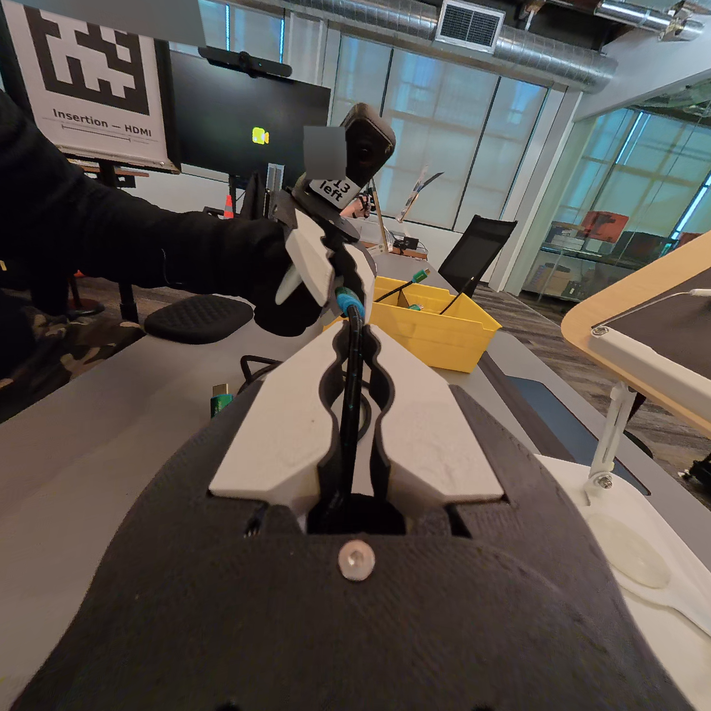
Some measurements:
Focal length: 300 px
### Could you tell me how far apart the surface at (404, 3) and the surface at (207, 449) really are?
Approx. 504.8 cm.

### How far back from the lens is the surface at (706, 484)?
Approx. 142.5 cm.

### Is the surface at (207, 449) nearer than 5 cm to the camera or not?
No.

